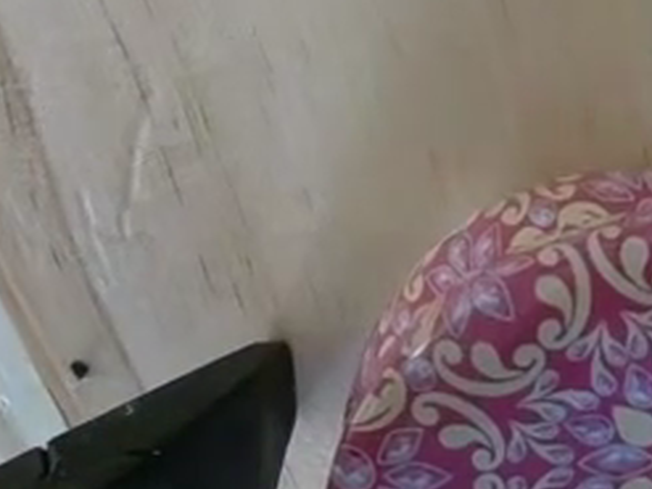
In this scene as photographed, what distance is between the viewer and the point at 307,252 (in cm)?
10.8

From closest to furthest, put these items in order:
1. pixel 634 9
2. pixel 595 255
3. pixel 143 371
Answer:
pixel 595 255 → pixel 634 9 → pixel 143 371

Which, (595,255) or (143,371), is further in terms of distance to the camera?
(143,371)

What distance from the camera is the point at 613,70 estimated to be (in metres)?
0.096

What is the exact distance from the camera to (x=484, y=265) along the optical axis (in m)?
0.069

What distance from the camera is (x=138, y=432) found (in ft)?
0.279

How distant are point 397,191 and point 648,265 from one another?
0.150 ft

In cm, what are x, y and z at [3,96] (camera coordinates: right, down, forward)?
(-3.6, -1.7, 11.0)

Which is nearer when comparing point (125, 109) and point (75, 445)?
point (75, 445)

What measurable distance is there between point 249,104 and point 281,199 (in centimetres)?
1.2

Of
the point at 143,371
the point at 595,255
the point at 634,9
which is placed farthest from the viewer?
the point at 143,371

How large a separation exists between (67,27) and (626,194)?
0.221ft

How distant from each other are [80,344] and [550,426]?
7.0 centimetres

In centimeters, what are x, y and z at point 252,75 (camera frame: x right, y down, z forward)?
(-0.8, -2.0, 10.4)

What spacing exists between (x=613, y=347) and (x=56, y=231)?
7.4 cm

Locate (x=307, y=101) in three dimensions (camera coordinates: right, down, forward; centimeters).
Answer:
(-0.2, -1.7, 10.4)

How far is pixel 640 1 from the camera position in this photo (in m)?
0.094

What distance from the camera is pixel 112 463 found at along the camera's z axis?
78 millimetres

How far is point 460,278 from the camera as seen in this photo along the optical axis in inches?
2.78

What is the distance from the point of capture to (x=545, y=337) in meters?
0.064

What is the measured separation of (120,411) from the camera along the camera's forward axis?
0.292 feet

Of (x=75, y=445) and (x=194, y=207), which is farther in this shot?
(x=194, y=207)

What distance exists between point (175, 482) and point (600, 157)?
0.059 metres
